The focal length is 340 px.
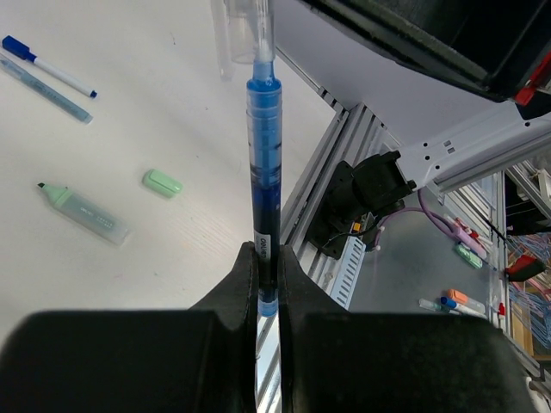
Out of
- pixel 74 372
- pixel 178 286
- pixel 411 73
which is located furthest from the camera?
pixel 411 73

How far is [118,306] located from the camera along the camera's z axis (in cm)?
35.2

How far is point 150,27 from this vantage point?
0.512 m

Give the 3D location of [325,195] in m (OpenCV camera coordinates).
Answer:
(0.085, -0.024, 0.583)

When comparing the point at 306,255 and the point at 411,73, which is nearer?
the point at 306,255

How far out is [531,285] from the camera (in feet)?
6.318

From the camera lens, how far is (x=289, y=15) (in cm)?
69.9

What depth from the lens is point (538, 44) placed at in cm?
8.5

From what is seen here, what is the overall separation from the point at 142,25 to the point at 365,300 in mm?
557

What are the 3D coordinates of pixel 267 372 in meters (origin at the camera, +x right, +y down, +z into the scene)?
(-0.012, 0.204, 0.419)

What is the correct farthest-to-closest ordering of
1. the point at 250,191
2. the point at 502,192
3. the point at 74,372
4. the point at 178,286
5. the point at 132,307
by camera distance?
the point at 502,192 > the point at 250,191 > the point at 178,286 > the point at 132,307 > the point at 74,372

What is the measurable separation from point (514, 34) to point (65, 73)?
1.530 ft

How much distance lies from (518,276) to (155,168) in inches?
35.10

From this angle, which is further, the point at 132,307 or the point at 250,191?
the point at 250,191

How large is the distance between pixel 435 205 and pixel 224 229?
0.557m

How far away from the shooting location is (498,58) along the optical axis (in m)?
0.088

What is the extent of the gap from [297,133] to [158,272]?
1.165 ft

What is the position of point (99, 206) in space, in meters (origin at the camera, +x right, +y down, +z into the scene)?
(-0.201, -0.004, 0.378)

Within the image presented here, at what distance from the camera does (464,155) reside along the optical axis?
1.405 feet

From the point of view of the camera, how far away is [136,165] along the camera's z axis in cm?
41.9

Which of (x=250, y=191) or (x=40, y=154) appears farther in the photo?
(x=250, y=191)

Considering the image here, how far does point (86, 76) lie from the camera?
1.395ft

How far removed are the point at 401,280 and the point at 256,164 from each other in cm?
59.4
